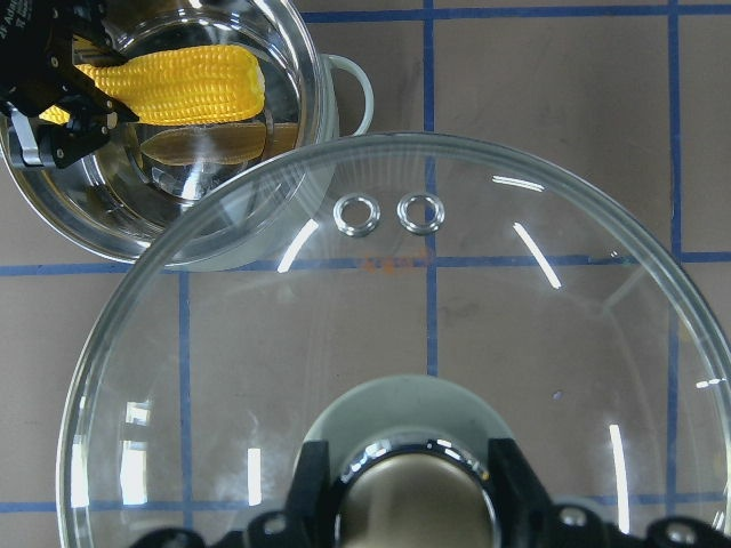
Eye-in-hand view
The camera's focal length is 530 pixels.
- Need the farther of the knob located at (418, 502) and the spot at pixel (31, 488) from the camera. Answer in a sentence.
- It would be the spot at pixel (31, 488).
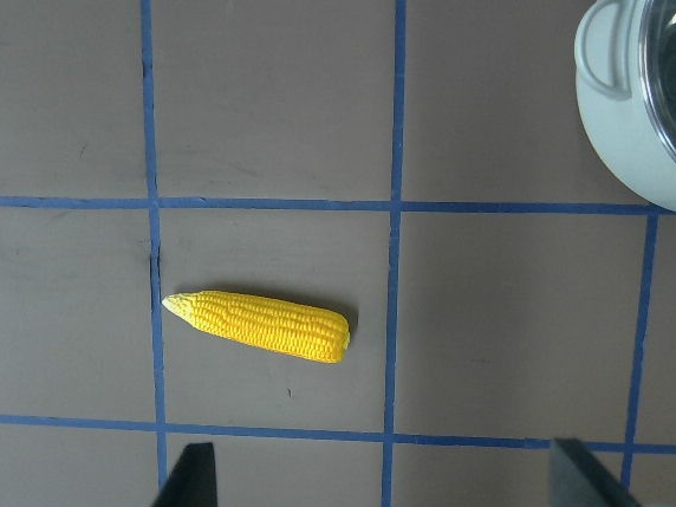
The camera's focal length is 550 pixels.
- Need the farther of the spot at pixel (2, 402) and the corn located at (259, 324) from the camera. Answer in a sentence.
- It would be the spot at pixel (2, 402).
